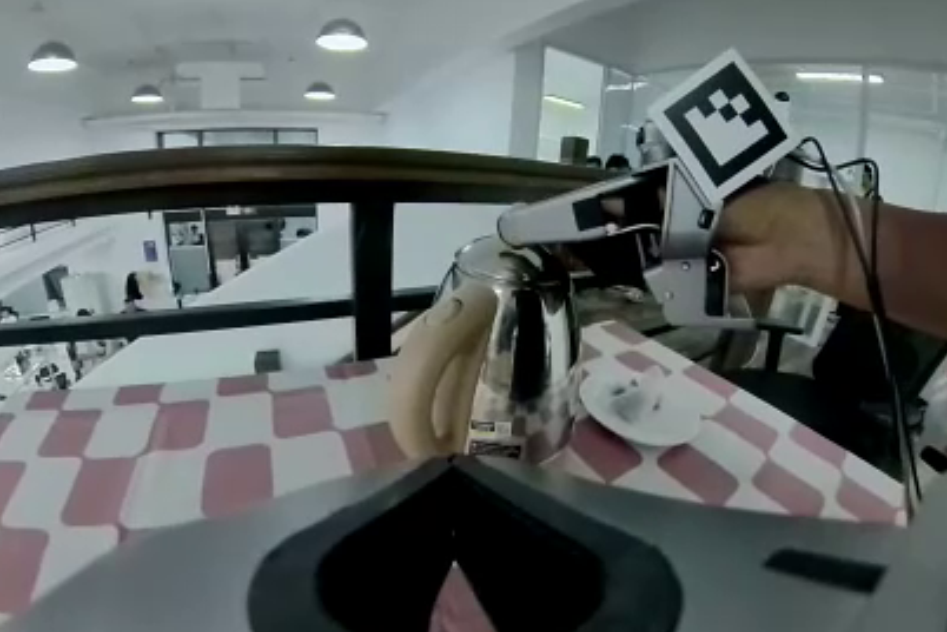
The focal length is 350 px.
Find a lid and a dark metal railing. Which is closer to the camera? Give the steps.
Lid: at (491, 260), depth ≈ 26.7 cm
Dark metal railing: at (406, 180), depth ≈ 49.9 cm
Compare the depths: 26.7 < 49.9
Answer: lid
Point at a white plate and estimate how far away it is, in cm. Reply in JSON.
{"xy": [674, 420], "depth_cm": 36.7}
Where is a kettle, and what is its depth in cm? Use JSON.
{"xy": [486, 369], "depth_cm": 25.7}
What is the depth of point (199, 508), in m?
0.23
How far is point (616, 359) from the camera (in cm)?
52.4
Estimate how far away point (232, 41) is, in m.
4.30
